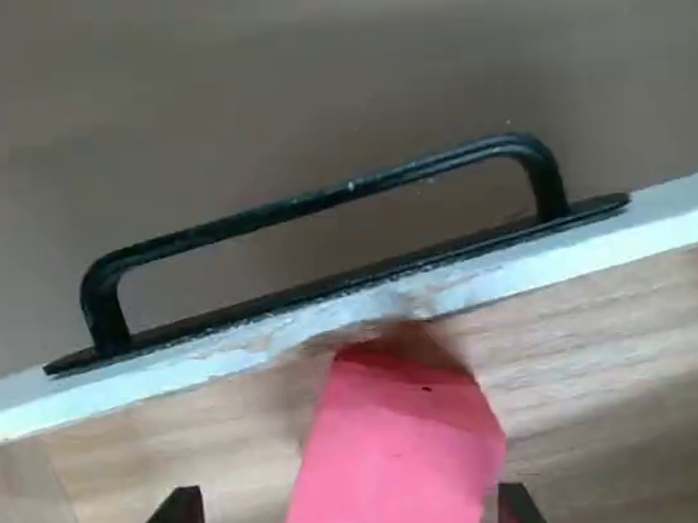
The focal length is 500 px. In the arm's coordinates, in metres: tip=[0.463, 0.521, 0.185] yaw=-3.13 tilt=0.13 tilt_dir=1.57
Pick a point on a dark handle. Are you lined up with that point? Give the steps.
Dark handle: at (314, 203)
Spot straight below the gripper: (355, 487)
Gap right in the picture ≈ -0.014 m
Gap up in the picture ≈ 0.086 m
Picture right, in the arm's axes = (cos(yaw), sin(yaw)) = (cos(-3.13), sin(-3.13)) = (-1.000, -0.012)
Picture up, in the arm's axes = (-sin(yaw), cos(yaw)) = (0.012, -1.000)
Move = gap right * picture right + gap up * picture up = -0.014 * (-1.000, -0.012) + 0.086 * (0.012, -1.000) = (0.015, -0.086) m
Target = tip + move = (0.463, 0.521) + (0.015, -0.086) = (0.478, 0.435) m
Distance to move = sqrt(0.015^2 + (-0.086)^2) = 0.087 m
Lined up (within 0.02 m)? 0.087 >= 0.02, so no
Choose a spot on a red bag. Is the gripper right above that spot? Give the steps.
Red bag: at (394, 484)
Spot straight below the gripper: (355, 487)
Gap right in the picture ≈ 0.012 m
Gap up in the picture ≈ 0.003 m
Picture right, in the arm's axes = (cos(yaw), sin(yaw)) = (cos(-3.13), sin(-3.13)) = (-1.000, -0.012)
Picture up, in the arm's axes = (-sin(yaw), cos(yaw)) = (0.012, -1.000)
Move = gap right * picture right + gap up * picture up = 0.012 * (-1.000, -0.012) + 0.003 * (0.012, -1.000) = (-0.012, -0.003) m
Target = tip + move = (0.463, 0.521) + (-0.012, -0.003) = (0.451, 0.518) m
Distance to move = sqrt((-0.012)^2 + (-0.003)^2) = 0.012 m
Lined up (within 0.02 m)? 0.012 < 0.02, so yes
